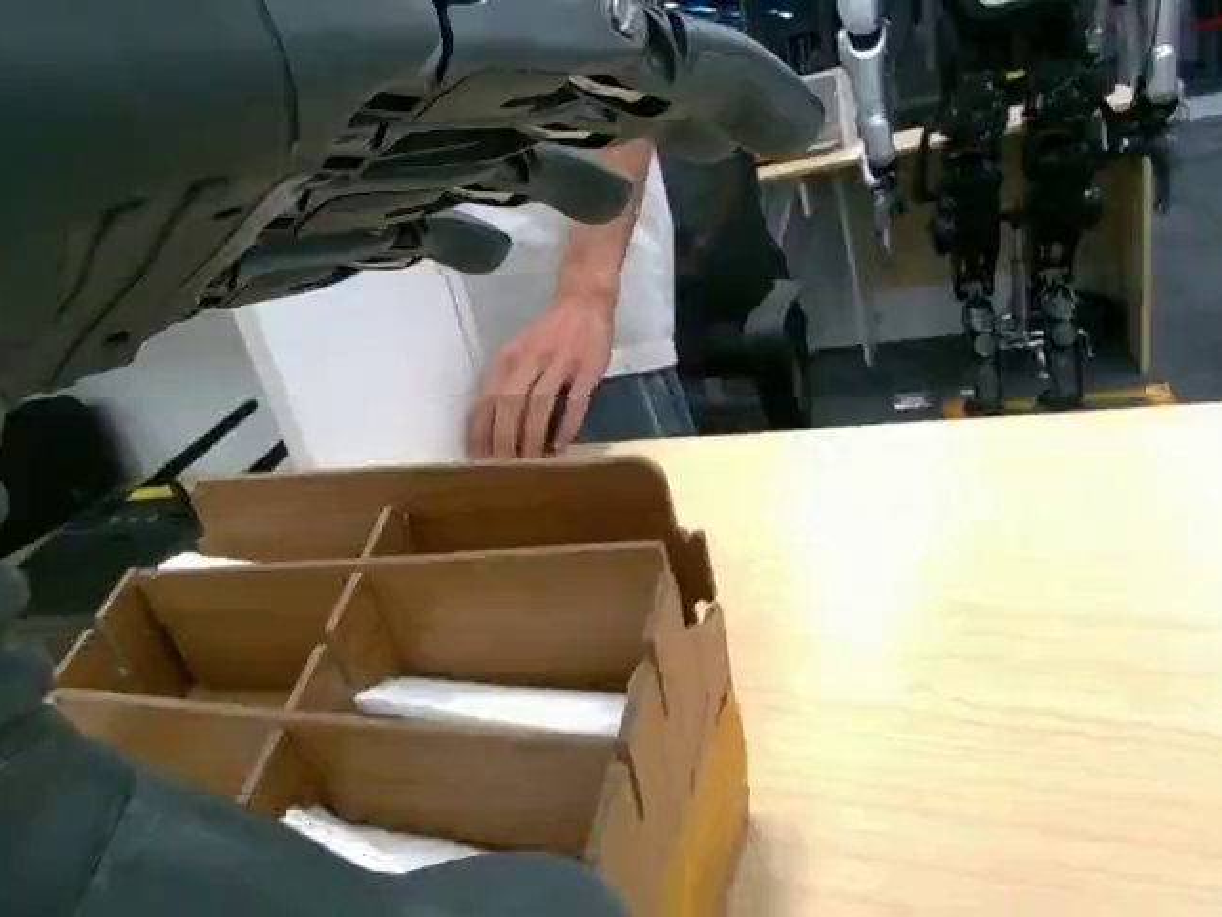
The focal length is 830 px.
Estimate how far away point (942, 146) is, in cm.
185.6
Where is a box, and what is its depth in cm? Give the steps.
Location: (505, 574)
Edges: (381, 826), (477, 466)
Apparent size = √((477 − 381)² + (826 − 466)²) = 373 px
True size ≈ 10.7 cm
Distance from the camera = focal length × true size / apparent size = 830 × 10.7 / 373 = 23.8 cm
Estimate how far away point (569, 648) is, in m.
0.243
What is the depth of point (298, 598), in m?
0.268
